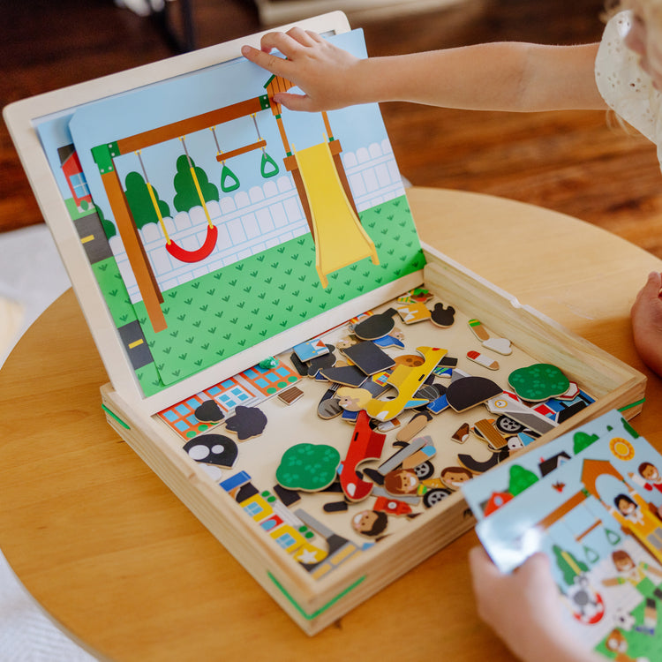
Input: how far away is the magnetic piece at (359, 455) from the camera in this shot
Give it in millimetres. Digits only.
Output: 805
Input: What's the length of the vector from the magnetic piece at (359, 455) to the wooden magnetic play set at (291, 321) (millimetres)? Digits only.
Output: 159
Input: Estimate depth: the wooden tray. Give it in millimetres. Digits only.
Output: 839
Input: i need the depth for the playground scene card at (228, 211)
Give it in millimetres. Digits only.
Output: 874
Input: Can you tell me whether point (297, 515) or point (277, 304) is closer to the camera?
Output: point (297, 515)
Input: Range to the wooden magnetic play set at (291, 321) (millimetres)? Digits only.
Output: 914
Input: How much is the distance from the playground scene card at (228, 211) to the wooden tray at (305, 426) (millimetres)? Digits only.
Output: 190
